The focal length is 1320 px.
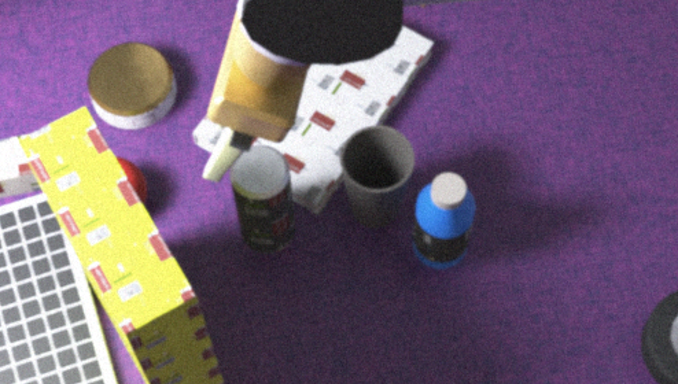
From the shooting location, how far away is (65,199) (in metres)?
0.975

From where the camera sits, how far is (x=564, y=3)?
4.525ft

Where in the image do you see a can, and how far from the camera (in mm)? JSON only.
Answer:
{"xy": [264, 199], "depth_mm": 1148}

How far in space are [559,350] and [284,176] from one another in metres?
0.306

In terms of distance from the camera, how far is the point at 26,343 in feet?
3.977

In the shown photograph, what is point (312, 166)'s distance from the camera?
1279 mm

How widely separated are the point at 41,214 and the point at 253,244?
0.206 m

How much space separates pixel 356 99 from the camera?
4.295 ft

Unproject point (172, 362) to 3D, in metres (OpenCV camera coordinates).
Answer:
(-0.130, 0.133, 1.030)

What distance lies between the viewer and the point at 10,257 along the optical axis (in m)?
1.248

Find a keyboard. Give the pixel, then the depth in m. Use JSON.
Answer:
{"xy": [40, 376], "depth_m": 1.202}

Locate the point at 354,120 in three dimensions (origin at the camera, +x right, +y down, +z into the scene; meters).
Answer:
(0.015, -0.071, 1.300)

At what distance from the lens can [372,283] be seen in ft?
4.107

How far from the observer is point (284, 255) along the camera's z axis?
49.78 inches
